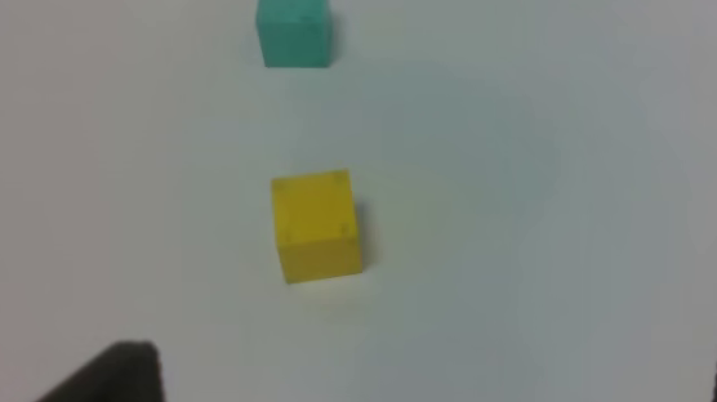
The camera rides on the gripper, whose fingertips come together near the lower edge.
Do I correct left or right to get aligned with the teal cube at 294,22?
Left

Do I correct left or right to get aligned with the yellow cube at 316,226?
Left

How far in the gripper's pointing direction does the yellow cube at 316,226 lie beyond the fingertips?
9.6 inches

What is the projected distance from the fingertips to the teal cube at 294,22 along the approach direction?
14.4 inches

